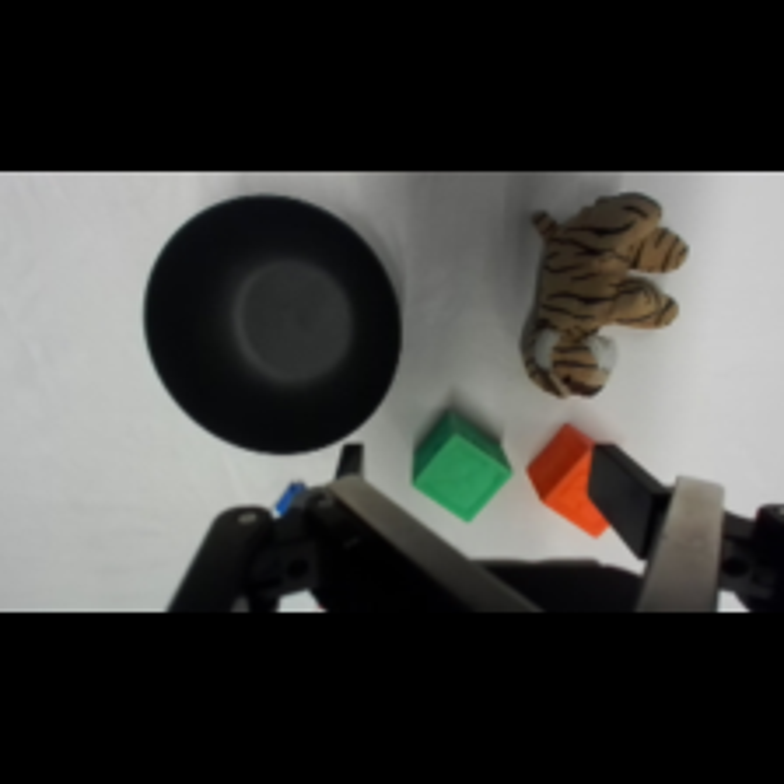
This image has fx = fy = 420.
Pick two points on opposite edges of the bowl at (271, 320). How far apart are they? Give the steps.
Physical size ≈ 16.8 cm
Opposite edges: (181, 231), (366, 417)
Size in the image = √((366 − 181)² + (417 − 231)²) = 262 px
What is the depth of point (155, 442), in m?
0.375
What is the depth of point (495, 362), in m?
0.340
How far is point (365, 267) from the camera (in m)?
0.288
